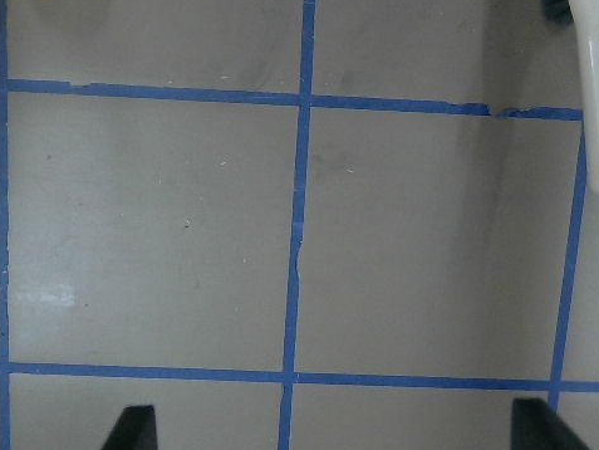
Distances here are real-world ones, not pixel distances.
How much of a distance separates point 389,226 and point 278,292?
11.1cm

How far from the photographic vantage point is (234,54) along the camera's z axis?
46.8 cm

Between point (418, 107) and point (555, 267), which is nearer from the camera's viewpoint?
point (418, 107)

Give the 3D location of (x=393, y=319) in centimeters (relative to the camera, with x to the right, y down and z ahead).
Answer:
(8.2, 8.3, 51.6)

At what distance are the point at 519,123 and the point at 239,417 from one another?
35.2 cm

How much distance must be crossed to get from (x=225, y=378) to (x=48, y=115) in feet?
0.883

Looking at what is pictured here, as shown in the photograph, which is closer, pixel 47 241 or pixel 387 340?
pixel 47 241

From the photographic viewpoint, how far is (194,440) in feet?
1.722

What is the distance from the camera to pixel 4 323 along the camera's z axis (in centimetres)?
49.5

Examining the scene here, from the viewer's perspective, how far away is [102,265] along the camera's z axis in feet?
1.613

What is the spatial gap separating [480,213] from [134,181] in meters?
0.294

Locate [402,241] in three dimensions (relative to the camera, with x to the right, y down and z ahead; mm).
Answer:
(88, 14, 504)

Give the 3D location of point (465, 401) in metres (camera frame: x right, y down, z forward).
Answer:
(0.149, 0.159, 0.534)

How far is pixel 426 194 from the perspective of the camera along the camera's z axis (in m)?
0.498

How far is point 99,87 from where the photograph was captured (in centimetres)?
46.6

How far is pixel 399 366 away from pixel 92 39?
38.0 centimetres

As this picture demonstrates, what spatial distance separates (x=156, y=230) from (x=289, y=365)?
0.165 meters

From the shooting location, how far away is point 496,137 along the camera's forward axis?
19.43 inches

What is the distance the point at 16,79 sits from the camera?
0.462 meters

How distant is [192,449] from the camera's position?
20.72 inches
